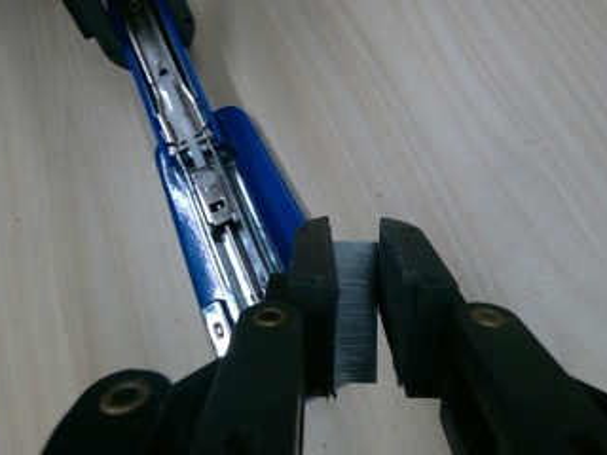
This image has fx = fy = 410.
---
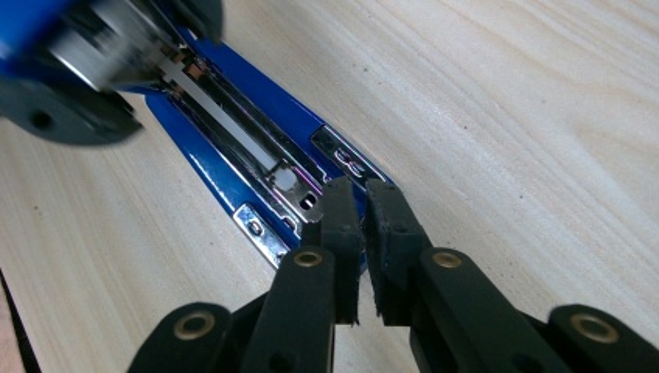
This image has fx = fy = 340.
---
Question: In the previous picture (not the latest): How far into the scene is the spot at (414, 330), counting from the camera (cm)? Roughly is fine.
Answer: The distance between the lens and the spot at (414, 330) is 7 centimeters.

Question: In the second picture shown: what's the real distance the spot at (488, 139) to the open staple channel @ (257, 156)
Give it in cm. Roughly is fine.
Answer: The estimated distance from the open staple channel @ (257, 156) to the spot at (488, 139) is 9 centimeters.

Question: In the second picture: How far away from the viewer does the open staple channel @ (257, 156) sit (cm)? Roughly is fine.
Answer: The z-distance from the camera to the open staple channel @ (257, 156) is 12 centimeters.

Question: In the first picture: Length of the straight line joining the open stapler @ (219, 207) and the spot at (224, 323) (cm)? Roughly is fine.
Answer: As the crow flies, the open stapler @ (219, 207) to the spot at (224, 323) is 5 centimeters.

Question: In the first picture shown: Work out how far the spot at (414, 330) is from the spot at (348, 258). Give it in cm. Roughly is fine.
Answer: A straight line from the spot at (414, 330) to the spot at (348, 258) would be 3 centimeters long.

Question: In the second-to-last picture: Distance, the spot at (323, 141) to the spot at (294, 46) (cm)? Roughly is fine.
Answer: The actual distance between the spot at (323, 141) and the spot at (294, 46) is close to 6 centimeters.

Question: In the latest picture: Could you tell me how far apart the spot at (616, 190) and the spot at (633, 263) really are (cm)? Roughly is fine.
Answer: Measured point to point, the spot at (616, 190) and the spot at (633, 263) are 3 centimeters apart.

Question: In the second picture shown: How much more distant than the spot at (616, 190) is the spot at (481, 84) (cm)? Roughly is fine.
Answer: Seen from the camera, the spot at (481, 84) lies further off than the spot at (616, 190) by about 2 centimeters.

